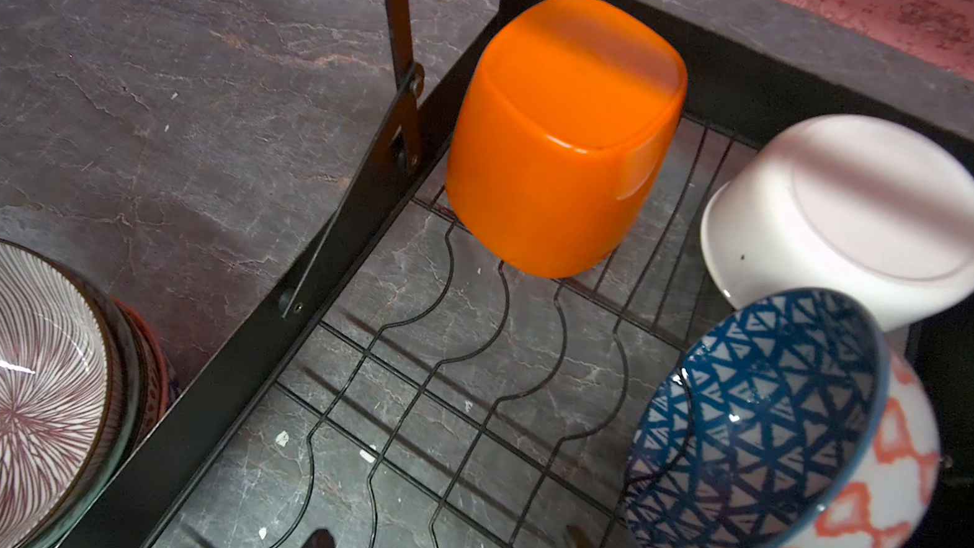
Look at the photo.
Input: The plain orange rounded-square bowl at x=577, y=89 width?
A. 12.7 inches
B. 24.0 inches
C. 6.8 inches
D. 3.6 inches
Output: D.
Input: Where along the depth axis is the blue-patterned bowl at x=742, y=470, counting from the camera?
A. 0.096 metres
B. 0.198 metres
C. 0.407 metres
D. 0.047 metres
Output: B.
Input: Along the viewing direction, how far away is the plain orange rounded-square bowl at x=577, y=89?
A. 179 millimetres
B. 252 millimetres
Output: A.
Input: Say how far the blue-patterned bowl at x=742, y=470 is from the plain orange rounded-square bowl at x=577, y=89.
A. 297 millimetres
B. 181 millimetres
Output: B.
